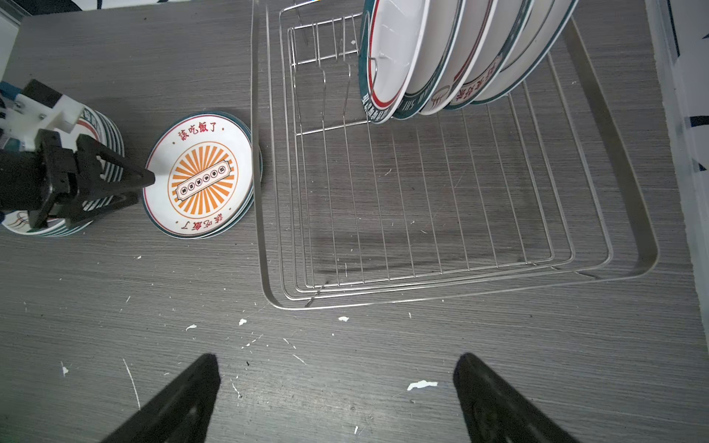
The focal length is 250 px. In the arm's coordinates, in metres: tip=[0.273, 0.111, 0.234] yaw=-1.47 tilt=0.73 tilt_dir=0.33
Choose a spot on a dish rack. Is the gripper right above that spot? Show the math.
Dish rack: pixel (441, 200)
Going straight down, the gripper lands at: (372, 311)
Offset right in the picture ~ 0.094 m
Offset up in the picture ~ 0.129 m
Picture right, in the arm's axes = (cos(yaw), sin(yaw)) = (cos(-1.47), sin(-1.47)) = (0.101, -0.995)
Picture up, in the arm's axes = (-sin(yaw), cos(yaw)) = (0.995, 0.101)
Move = offset right * picture right + offset up * picture up = 0.094 * (0.101, -0.995) + 0.129 * (0.995, 0.101) = (0.138, -0.081) m
Target = tip + move = (0.273, 0.111) + (0.138, -0.081) = (0.411, 0.030) m
Distance to move = sqrt(0.138**2 + (-0.081)**2) = 0.160 m
Lined up (within 0.02 m)? 0.160 >= 0.02, so no
